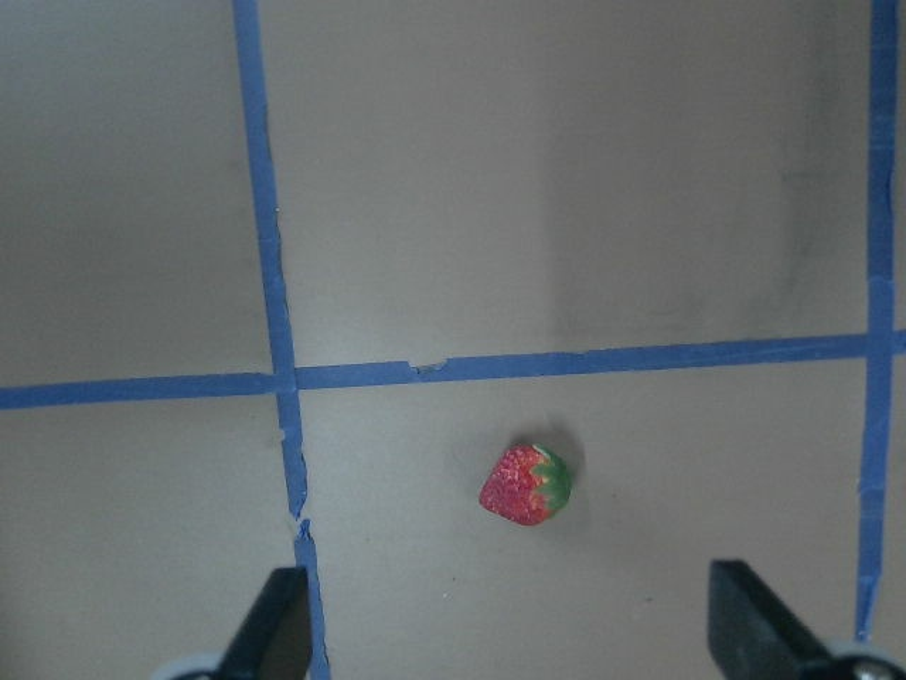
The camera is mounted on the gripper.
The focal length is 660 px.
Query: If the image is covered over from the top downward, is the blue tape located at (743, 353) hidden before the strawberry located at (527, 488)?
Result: yes
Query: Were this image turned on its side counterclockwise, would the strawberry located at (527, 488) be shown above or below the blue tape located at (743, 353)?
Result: below
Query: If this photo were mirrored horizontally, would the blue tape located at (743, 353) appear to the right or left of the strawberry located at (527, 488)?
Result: left
